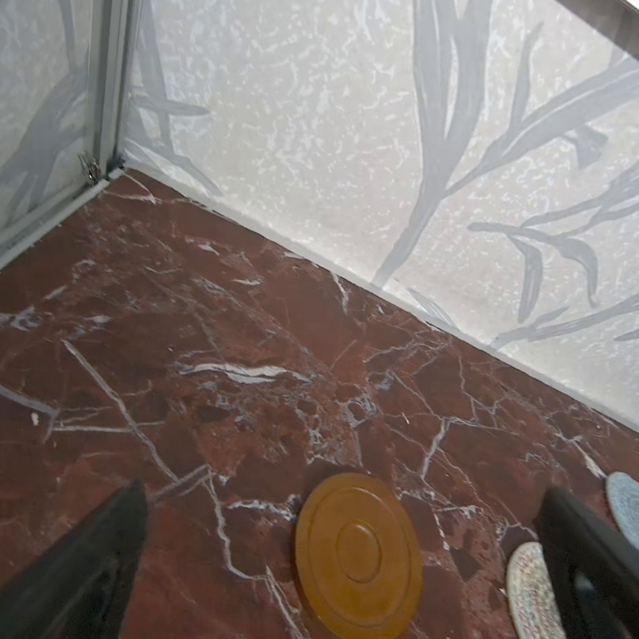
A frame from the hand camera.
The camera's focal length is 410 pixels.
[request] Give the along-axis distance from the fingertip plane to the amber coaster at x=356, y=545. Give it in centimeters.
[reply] The gripper's remaining advance to be level with the amber coaster at x=356, y=545 is 14 cm.
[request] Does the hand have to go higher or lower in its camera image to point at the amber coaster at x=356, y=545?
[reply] Aiming the end effector at the amber coaster at x=356, y=545 requires, in the camera image, a move down.
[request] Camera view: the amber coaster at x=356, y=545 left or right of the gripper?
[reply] To line up with the amber coaster at x=356, y=545, the gripper must shift right.
